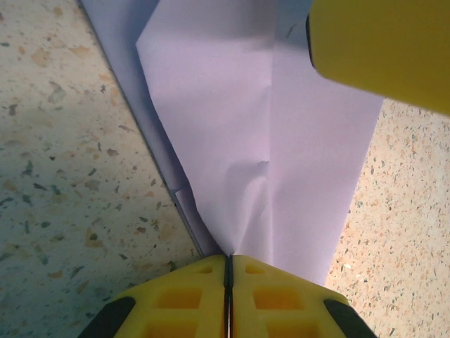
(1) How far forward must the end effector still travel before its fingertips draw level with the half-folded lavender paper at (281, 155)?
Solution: About 0.030 m, forward only.
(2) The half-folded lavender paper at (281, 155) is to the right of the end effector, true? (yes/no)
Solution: yes
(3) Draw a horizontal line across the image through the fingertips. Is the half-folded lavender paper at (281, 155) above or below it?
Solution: The half-folded lavender paper at (281, 155) appears above the fingertips in the image.
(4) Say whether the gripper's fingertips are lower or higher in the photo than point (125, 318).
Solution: The gripper's fingertips are higher in the photo.
